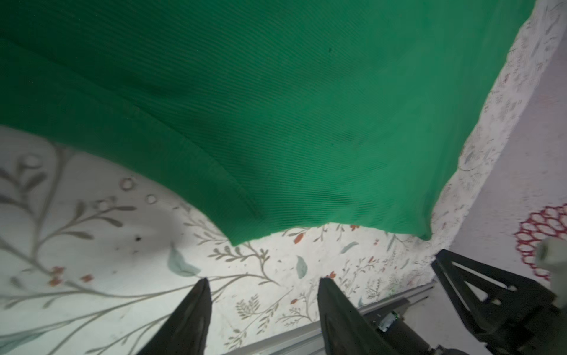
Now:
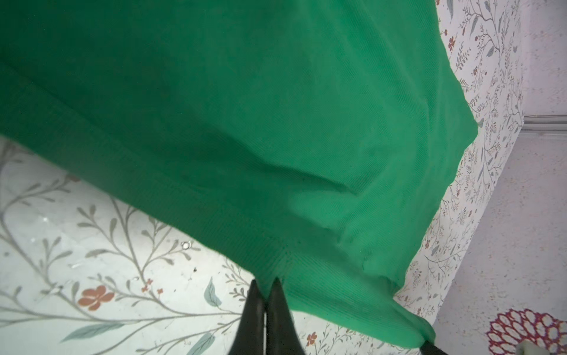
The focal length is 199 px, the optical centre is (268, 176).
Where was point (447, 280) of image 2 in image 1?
[476, 189]
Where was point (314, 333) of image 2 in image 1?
[332, 272]
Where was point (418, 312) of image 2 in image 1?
[443, 226]
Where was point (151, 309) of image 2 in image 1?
[84, 304]
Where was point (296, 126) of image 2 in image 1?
out of view
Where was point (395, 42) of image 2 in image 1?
out of view
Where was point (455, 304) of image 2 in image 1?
[480, 211]
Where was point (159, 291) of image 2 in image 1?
[86, 278]
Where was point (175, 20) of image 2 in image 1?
out of view
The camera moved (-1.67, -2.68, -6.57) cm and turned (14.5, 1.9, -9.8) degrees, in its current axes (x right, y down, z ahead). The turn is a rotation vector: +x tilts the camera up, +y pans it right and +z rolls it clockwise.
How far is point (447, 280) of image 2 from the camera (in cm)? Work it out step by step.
Same point in image 1: (476, 189)
Lens distortion: small, but non-square pixels can throw off triangulation
Depth ≈ 49.5 cm
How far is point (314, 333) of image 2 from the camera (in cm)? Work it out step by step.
Same point in image 1: (332, 272)
Lens distortion: small, but non-square pixels can throw off triangulation
Depth ≈ 24.7 cm
